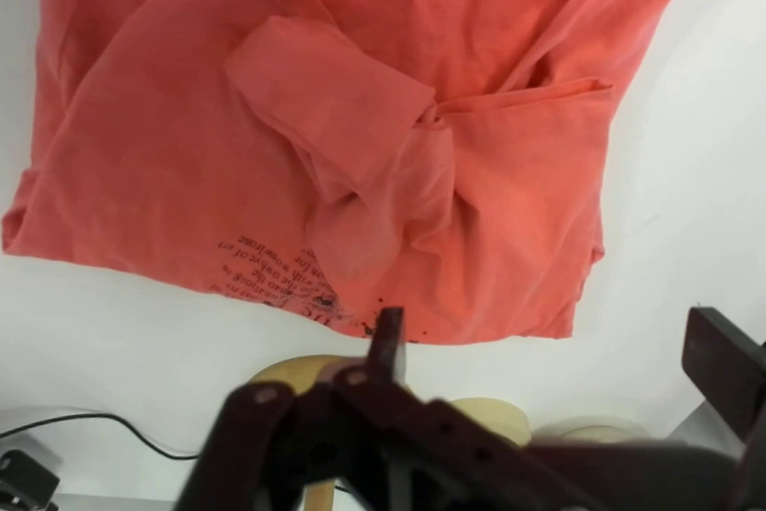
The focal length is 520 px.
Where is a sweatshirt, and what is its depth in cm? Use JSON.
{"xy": [441, 284], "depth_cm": 35.4}
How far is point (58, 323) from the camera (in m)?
0.399
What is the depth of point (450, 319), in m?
0.373
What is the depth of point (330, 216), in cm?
32.9
